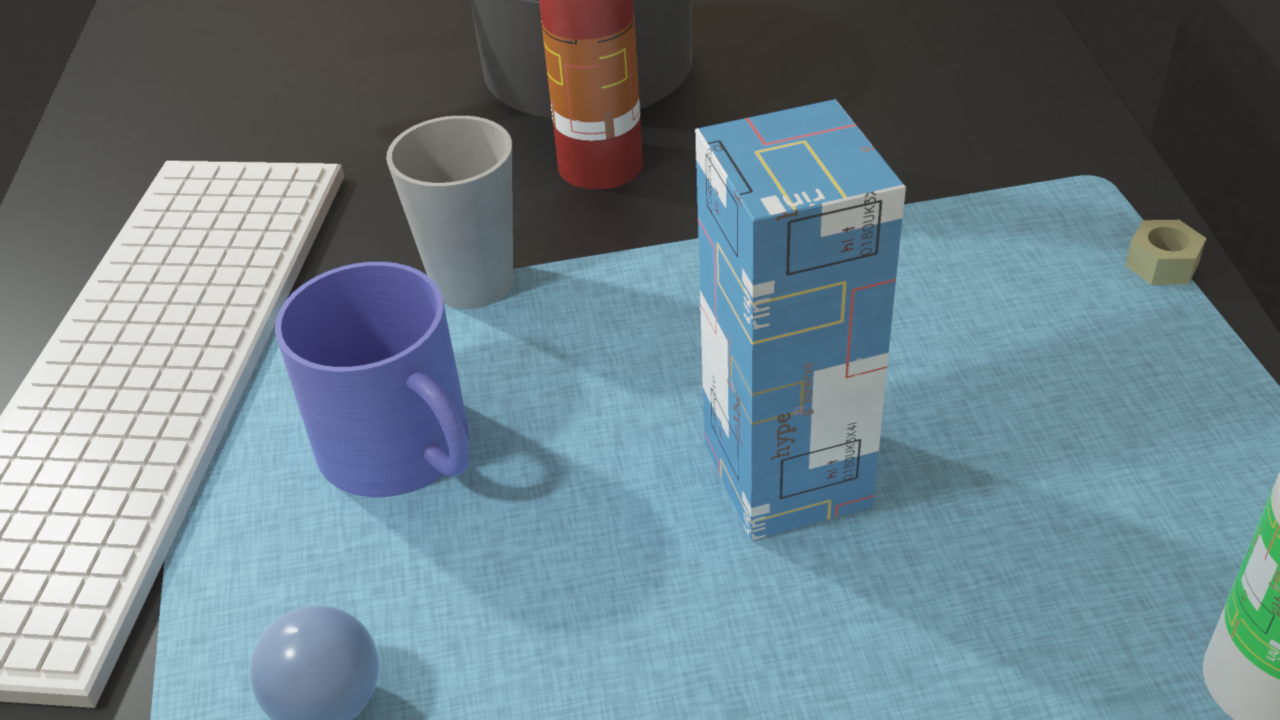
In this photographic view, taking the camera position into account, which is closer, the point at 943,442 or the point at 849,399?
the point at 849,399

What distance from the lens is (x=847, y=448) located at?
2.116 feet

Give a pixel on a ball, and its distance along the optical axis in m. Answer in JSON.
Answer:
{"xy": [314, 665], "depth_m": 0.567}

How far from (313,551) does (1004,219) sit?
483 millimetres

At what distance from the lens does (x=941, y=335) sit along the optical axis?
2.551ft

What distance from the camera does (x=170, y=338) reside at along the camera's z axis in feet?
2.590

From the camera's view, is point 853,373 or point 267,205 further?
point 267,205

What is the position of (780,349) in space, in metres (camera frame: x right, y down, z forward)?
(0.063, -0.005, 0.586)

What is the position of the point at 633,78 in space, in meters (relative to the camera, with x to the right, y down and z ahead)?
(-0.004, -0.187, 0.871)

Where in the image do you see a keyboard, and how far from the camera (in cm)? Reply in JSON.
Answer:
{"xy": [138, 410], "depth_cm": 74.6}

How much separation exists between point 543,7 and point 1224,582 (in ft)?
1.697

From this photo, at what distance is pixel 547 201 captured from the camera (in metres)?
0.902

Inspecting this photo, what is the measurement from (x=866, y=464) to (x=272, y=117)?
57.4 cm

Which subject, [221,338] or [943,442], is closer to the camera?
[943,442]

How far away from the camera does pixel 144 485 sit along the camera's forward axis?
2.301ft

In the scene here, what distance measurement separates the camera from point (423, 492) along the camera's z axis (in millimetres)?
707

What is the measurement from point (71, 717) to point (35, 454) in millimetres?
170

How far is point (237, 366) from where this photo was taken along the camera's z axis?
772 mm

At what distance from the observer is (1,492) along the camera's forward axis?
2.306ft
